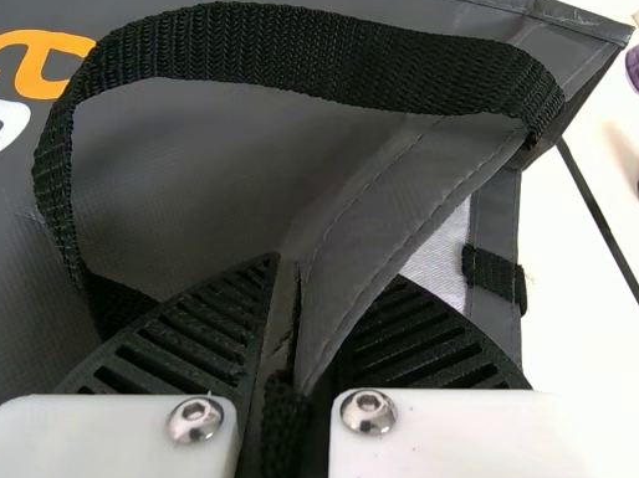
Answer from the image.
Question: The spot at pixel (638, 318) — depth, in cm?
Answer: Approx. 49.9 cm.

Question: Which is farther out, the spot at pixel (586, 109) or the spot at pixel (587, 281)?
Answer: The spot at pixel (586, 109).

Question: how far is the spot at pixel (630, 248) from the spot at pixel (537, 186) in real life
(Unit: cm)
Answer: Approx. 13.8 cm.

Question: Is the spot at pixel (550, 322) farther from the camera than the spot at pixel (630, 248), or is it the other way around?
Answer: The spot at pixel (630, 248).

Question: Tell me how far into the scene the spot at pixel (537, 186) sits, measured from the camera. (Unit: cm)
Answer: Approx. 51.4 cm.

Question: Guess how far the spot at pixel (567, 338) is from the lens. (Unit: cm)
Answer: Approx. 45.7 cm.

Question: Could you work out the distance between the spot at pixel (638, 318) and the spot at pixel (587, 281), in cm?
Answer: Approx. 7.3 cm.

